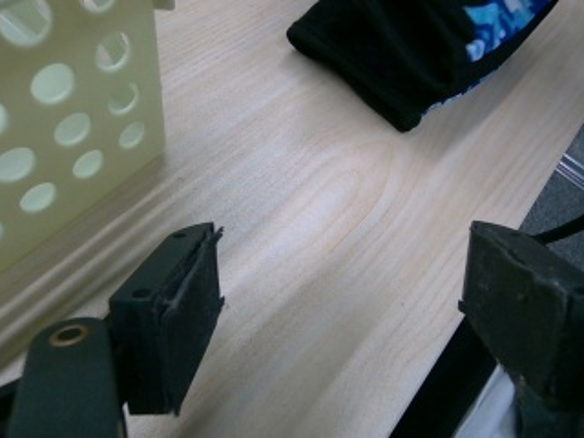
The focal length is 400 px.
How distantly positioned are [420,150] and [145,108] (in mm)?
111

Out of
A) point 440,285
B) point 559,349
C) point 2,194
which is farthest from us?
point 440,285

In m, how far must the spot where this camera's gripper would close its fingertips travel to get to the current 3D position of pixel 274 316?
0.03

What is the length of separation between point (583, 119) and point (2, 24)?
0.24 meters

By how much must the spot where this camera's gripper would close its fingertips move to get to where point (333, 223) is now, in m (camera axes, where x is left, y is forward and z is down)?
(0.000, 0.031, -0.006)

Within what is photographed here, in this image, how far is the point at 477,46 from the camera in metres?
0.15

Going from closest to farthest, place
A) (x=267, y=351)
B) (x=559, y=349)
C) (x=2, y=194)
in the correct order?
(x=559, y=349), (x=2, y=194), (x=267, y=351)

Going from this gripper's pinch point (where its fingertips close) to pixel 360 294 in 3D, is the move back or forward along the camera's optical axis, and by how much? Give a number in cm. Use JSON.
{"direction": "forward", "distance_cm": 2.0}

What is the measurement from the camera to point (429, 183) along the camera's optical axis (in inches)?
6.33

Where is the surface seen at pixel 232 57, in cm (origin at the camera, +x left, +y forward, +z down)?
(2.6, 17.3, -7.0)

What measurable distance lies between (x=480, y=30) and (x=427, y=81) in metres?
0.03

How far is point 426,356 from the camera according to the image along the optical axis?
0.13 m

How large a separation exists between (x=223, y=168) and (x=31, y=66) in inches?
2.93

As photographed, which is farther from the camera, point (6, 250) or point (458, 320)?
point (458, 320)

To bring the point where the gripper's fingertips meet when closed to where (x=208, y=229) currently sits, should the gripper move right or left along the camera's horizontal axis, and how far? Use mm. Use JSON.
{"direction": "left", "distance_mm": 34}

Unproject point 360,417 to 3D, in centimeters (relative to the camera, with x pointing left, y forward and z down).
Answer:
(-2.0, 11.5, 5.8)

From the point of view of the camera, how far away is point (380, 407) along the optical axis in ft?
0.39

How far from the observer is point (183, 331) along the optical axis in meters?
0.07

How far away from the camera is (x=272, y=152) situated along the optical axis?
0.15 metres

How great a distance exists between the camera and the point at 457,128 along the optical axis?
179 millimetres

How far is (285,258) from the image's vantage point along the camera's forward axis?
134mm

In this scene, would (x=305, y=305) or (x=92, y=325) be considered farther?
(x=305, y=305)

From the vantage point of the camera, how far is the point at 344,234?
0.14 m

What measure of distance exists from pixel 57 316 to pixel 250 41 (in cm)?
13.5

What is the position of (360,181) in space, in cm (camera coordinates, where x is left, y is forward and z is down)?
(-2.7, 15.5, -1.5)

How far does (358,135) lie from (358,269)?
0.196 feet

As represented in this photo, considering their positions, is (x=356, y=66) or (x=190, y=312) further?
(x=356, y=66)
